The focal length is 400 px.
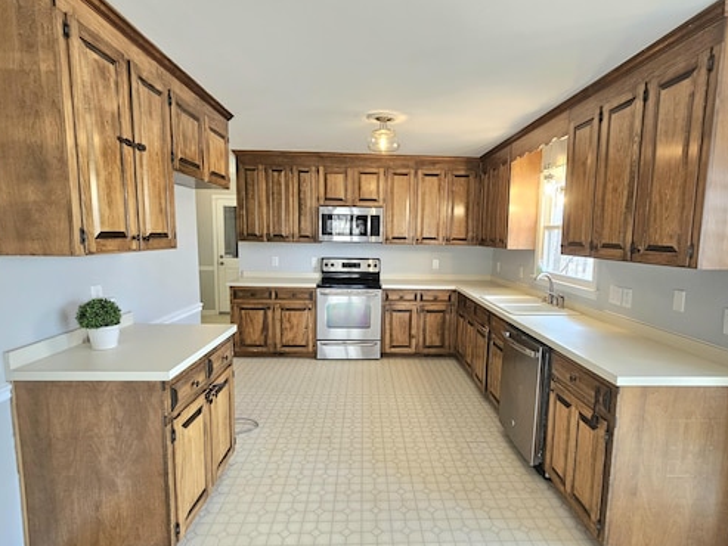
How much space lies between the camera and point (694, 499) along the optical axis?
1.78m

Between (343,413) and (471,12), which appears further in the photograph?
(343,413)

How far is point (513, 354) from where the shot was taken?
111 inches

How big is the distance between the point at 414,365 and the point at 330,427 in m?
1.76

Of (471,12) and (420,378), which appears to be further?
(420,378)

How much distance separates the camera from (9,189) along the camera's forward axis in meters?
1.65

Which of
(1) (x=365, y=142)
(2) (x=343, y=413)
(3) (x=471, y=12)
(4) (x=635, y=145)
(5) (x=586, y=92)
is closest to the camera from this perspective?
(3) (x=471, y=12)

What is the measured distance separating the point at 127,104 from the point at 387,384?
3189 mm

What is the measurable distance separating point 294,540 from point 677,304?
2.38 m

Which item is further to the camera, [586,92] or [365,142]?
[365,142]

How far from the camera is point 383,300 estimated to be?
16.0 feet

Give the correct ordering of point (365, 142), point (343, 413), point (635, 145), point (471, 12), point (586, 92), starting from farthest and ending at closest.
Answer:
point (365, 142) > point (343, 413) > point (586, 92) > point (635, 145) > point (471, 12)

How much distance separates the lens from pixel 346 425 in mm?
3207

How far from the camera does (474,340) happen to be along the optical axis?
13.4 feet

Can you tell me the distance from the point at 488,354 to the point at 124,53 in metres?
3.32

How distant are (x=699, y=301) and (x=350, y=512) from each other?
2.16 meters

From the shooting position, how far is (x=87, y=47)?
172 cm

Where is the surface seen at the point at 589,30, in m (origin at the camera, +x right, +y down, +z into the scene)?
(1.04, -1.11, 1.79)

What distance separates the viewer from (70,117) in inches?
63.9

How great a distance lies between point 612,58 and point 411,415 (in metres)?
2.84

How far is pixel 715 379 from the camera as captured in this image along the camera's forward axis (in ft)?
5.59

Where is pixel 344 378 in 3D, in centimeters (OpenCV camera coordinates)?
(-19, 112, 426)

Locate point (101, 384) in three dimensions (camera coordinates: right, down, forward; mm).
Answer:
(-1109, 475, 1768)
